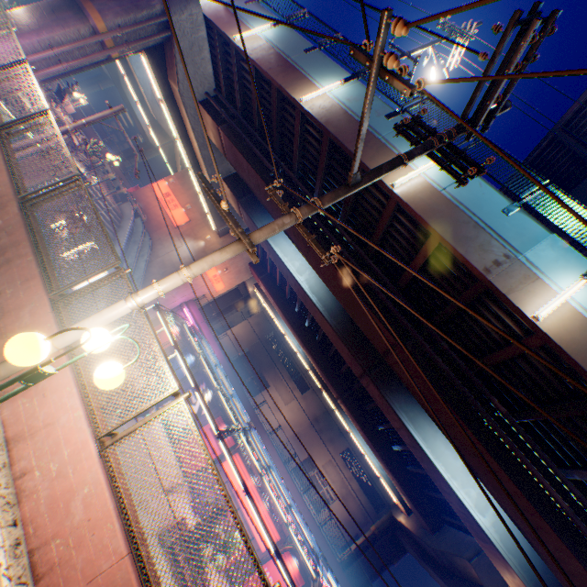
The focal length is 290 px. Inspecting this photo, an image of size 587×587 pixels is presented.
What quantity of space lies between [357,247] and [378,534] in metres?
31.8

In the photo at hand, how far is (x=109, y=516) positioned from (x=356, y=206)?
1067 centimetres

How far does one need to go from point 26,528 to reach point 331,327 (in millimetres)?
14029

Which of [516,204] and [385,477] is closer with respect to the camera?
[516,204]

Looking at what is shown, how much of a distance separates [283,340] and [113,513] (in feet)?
152

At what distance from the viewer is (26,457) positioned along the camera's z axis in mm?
3828

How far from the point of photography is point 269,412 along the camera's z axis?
44.8 m

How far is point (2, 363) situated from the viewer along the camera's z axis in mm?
3656

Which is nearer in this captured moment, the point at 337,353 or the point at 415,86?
the point at 415,86

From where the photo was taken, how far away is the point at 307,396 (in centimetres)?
4562

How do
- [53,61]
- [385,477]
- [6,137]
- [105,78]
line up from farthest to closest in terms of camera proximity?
[105,78] > [385,477] > [53,61] > [6,137]

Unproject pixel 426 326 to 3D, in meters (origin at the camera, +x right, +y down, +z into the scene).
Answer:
(4.59, 1.16, 10.16)

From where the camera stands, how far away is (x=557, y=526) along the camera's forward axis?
26.3ft

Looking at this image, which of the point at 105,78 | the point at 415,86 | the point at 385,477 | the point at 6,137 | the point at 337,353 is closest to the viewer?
the point at 415,86

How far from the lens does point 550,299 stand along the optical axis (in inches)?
283

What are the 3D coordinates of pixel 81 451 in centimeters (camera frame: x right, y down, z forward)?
(-278, 207, 385)

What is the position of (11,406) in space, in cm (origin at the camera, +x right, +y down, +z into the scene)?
(-394, 158, 410)

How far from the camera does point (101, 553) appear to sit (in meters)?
3.39

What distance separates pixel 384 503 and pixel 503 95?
47834mm

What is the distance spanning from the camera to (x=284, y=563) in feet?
35.0

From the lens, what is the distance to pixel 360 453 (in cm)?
4219

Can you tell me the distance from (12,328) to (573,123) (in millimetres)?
25409

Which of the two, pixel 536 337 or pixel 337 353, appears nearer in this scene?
pixel 536 337
